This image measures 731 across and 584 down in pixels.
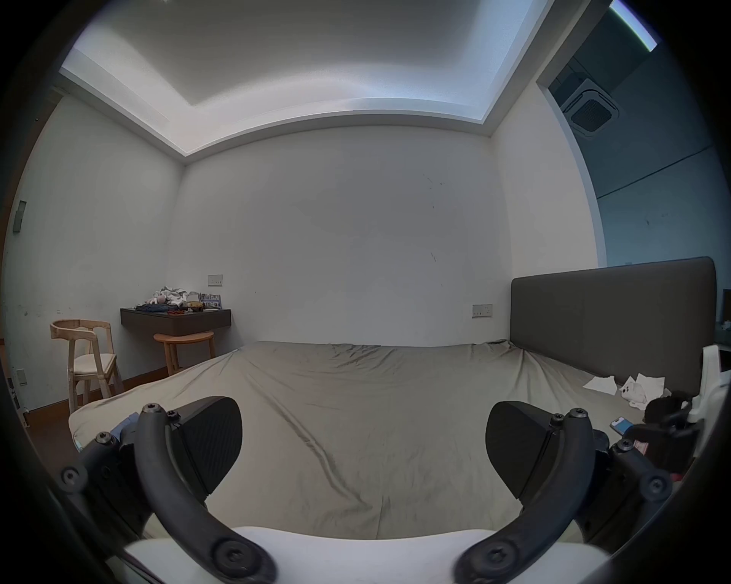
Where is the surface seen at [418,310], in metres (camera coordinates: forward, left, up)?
(1.526, -0.378, -0.124)

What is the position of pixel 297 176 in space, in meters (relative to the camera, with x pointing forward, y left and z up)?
(1.580, 0.572, 0.967)

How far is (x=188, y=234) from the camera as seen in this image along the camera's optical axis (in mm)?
1626

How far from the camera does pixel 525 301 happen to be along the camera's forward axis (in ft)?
4.085

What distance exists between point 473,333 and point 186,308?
2187mm

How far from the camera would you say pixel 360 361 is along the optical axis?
1.185 metres

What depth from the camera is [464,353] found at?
1.276m

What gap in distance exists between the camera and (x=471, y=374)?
91.4cm

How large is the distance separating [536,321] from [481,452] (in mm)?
1112

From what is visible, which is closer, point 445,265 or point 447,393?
point 447,393

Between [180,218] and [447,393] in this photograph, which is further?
[180,218]

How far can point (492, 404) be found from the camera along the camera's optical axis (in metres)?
0.615

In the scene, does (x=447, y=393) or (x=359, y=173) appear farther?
(x=359, y=173)

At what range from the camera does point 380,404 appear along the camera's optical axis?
27.24 inches

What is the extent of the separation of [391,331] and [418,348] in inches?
9.10

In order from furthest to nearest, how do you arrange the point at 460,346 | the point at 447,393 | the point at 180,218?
the point at 180,218 > the point at 460,346 > the point at 447,393

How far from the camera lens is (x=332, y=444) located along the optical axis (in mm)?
466

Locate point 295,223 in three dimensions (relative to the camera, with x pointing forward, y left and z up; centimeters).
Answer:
(157.4, 54.7, 54.4)

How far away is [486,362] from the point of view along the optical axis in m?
1.059

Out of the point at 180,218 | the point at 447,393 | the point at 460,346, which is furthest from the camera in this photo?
the point at 180,218

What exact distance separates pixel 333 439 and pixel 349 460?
0.094 metres

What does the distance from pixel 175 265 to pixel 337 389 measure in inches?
82.62

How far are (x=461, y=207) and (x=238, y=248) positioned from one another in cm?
184.5
